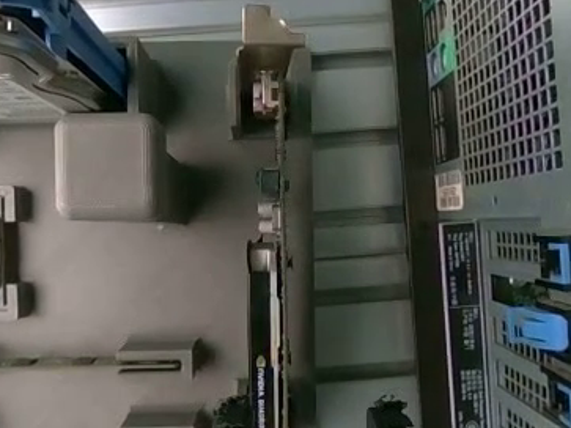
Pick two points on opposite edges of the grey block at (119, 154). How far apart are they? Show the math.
Real size ≈ 2.9 cm
Opposite edges: (119, 114), (119, 221)
Size in the image = 221 - 114 = 107 px
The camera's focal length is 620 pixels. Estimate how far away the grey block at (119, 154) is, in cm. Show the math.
Depth = focal length · real size / size in the image = 620 · 2.9 / 107 = 16.8 cm
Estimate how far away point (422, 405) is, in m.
0.306
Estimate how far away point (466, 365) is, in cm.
30.2
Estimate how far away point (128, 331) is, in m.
0.311
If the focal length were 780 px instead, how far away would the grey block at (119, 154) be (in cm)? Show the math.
Depth = focal length · real size / size in the image = 780 · 2.9 / 107 = 21.1 cm
